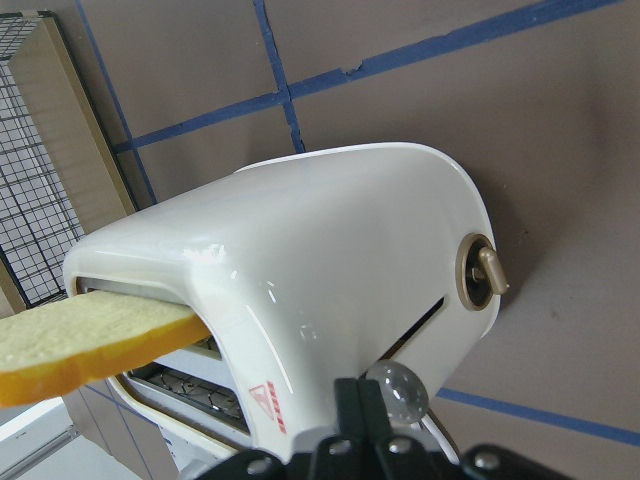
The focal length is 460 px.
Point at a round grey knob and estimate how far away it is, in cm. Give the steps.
Location: (403, 390)
Edges: (383, 360), (417, 421)
Span in pixels = sqrt((417 - 383)^2 + (421 - 360)^2) = 70 px
Real span: about 2.4 cm
Distance = focal length * real span / span in pixels = 460 * 2.4 / 70 = 15.8 cm
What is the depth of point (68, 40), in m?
0.497
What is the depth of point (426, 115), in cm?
26.9
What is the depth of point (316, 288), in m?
0.172
